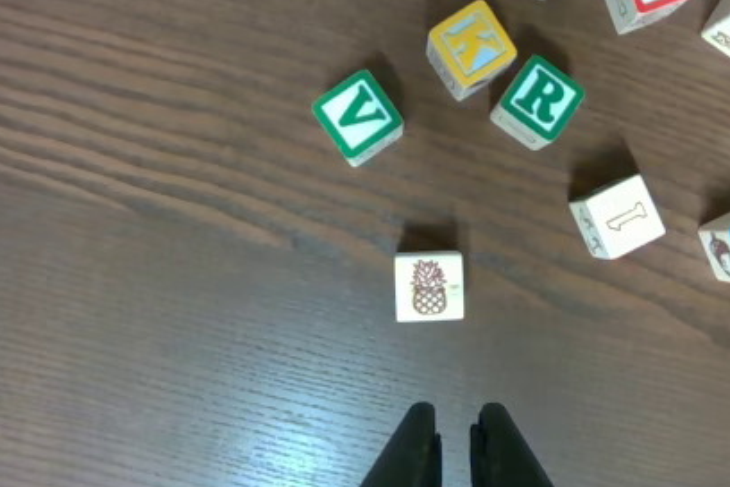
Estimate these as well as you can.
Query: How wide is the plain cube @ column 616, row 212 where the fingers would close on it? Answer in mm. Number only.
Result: 34
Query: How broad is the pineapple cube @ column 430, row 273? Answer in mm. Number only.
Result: 30
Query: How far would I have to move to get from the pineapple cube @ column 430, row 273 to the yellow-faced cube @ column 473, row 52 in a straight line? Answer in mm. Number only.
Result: 99
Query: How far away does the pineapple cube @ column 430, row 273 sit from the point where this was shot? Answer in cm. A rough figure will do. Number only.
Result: 26
